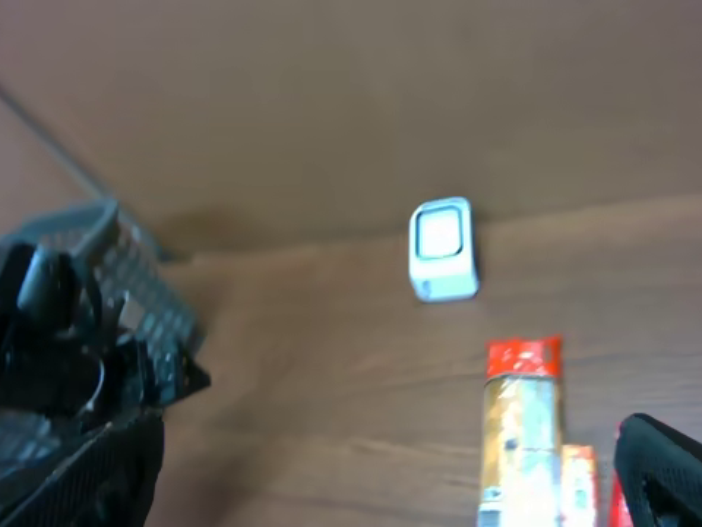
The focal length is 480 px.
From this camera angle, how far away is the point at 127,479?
3.45 inches

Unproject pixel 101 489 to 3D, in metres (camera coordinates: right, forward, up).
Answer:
(-0.041, 0.081, -0.037)

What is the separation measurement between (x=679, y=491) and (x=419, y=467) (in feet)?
1.653

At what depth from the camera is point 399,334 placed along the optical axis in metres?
0.680

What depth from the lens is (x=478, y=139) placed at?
0.661 metres

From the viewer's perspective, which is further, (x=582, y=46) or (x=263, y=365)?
(x=263, y=365)

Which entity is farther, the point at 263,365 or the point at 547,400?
the point at 263,365

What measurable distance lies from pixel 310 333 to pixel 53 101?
62.6 cm

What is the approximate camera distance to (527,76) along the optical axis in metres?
0.572

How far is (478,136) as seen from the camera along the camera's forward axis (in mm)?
657

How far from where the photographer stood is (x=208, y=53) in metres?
0.698

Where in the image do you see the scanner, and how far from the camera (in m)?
[440,249], 0.659 m

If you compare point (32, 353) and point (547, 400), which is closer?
point (32, 353)

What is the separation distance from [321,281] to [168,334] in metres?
0.260

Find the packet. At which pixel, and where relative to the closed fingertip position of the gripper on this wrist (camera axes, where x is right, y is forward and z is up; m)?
(521,426), offset (0.168, 0.381, -0.134)

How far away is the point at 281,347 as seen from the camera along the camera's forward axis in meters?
0.773

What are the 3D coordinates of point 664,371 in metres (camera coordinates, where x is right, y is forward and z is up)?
(0.335, 0.477, -0.115)

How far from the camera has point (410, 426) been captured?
1.879 feet

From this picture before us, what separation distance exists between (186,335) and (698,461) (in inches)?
33.08
